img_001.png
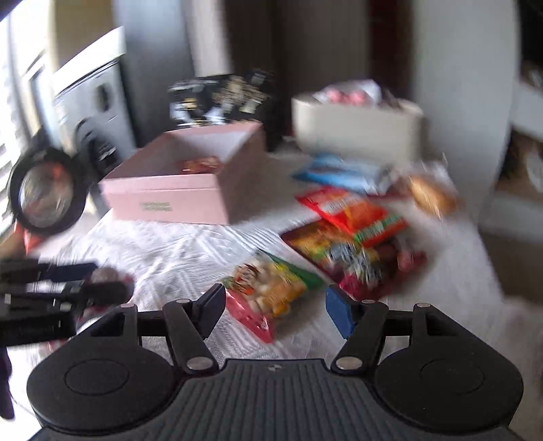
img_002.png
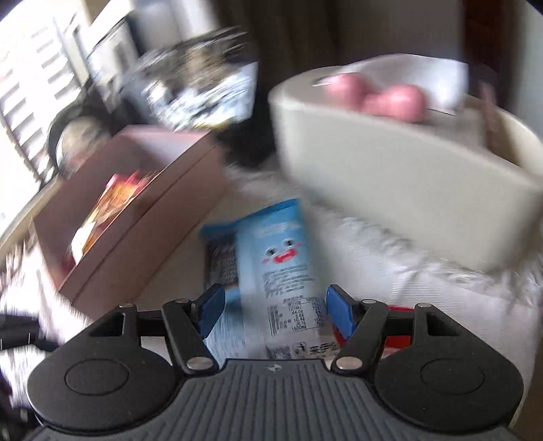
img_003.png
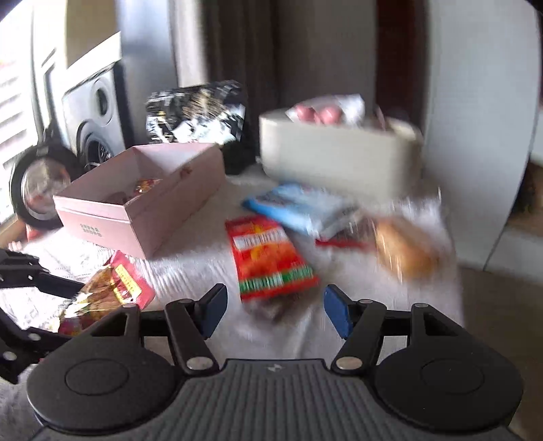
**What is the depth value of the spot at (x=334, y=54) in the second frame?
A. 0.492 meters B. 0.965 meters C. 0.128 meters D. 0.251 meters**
A.

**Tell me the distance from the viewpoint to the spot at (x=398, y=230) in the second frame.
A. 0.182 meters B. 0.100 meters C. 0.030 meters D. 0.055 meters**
A.

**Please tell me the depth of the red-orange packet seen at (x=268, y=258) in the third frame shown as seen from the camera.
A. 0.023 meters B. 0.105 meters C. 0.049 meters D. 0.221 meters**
D.

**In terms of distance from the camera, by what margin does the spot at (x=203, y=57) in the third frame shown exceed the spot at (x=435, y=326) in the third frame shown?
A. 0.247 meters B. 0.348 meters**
B.

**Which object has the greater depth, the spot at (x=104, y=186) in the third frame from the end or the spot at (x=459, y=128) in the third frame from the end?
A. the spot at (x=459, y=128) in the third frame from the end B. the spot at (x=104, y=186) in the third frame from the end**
A.

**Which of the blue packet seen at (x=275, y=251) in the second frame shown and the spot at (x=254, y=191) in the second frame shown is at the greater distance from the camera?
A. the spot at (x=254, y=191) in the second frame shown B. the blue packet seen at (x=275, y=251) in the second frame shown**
A.

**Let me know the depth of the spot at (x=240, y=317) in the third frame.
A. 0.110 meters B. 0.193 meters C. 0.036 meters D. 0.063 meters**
B.

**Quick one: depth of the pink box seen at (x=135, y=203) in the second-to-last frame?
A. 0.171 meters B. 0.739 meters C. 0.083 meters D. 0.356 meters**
A.

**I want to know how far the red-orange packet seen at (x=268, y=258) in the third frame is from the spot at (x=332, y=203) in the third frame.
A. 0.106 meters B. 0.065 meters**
A.

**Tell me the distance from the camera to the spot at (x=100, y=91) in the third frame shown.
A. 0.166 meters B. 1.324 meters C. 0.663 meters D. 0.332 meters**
C.

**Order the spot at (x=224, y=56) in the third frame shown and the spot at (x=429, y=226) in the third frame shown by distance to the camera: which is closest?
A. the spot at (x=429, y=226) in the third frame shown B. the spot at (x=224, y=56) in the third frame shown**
A.

